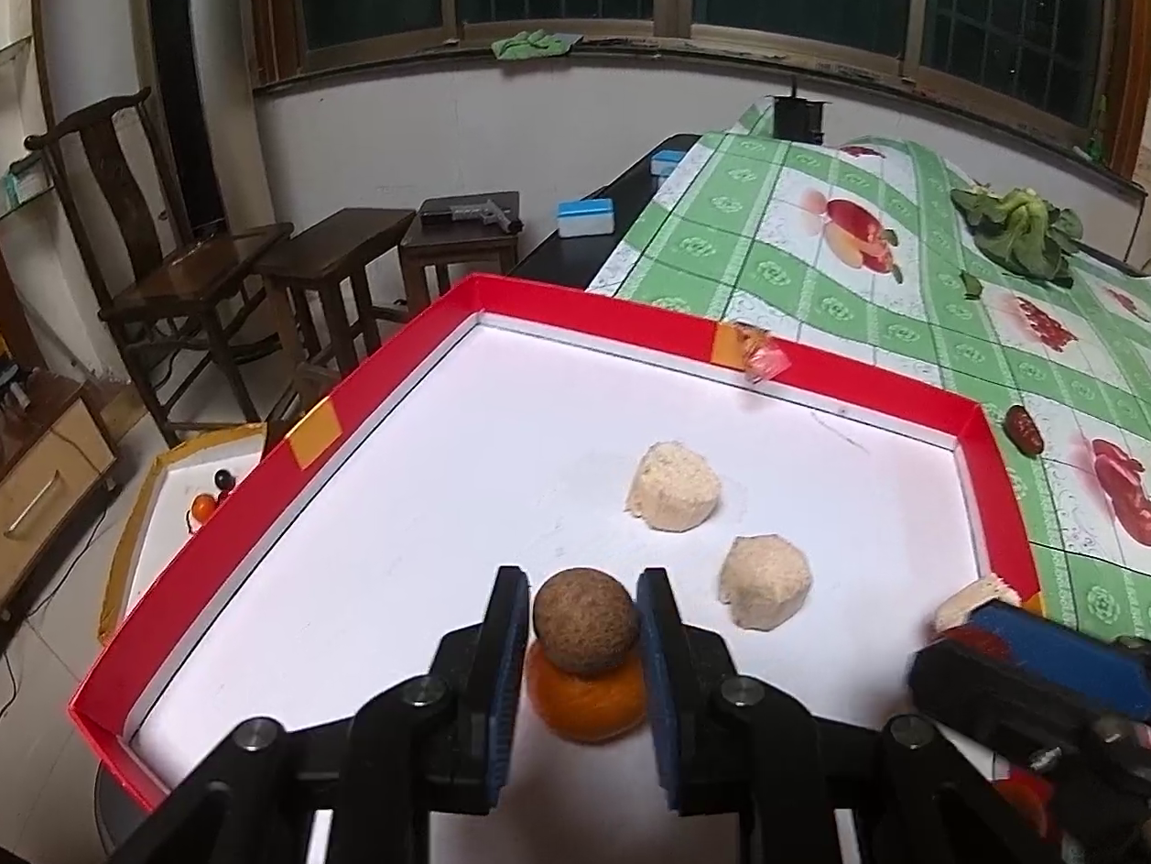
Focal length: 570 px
How wide does the hand have to open to take the round brown fruit @ <585, 617>? I need it in cm. Tell me briefly.
A grasp on the round brown fruit @ <585, 617> requires a jaw opening of about 2.0cm.
I'd like to know the distance between the round brown fruit @ <585, 617> and the red-rimmed white tray @ <488, 440>. I need it in cm. Tell me briefly.
The 3D distance between the round brown fruit @ <585, 617> and the red-rimmed white tray @ <488, 440> comes to 12.4cm.
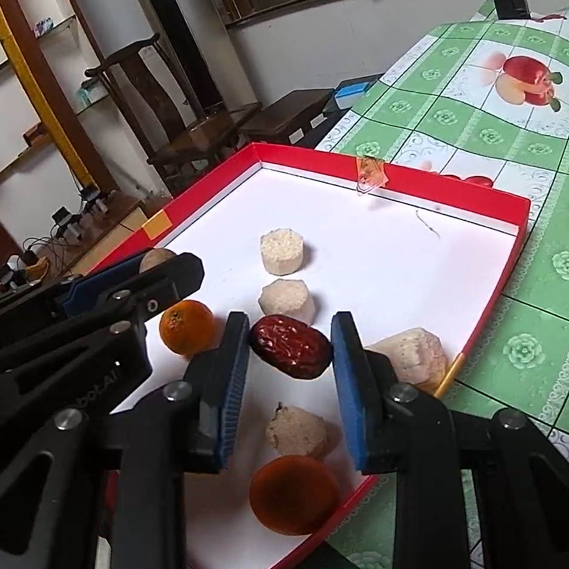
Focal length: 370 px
I'd like to know the distance between the red date @ <289, 345> and the round brown fruit @ <292, 493>. I need it in cm. Tell me briefly.
The 3D distance between the red date @ <289, 345> and the round brown fruit @ <292, 493> comes to 5.7cm.
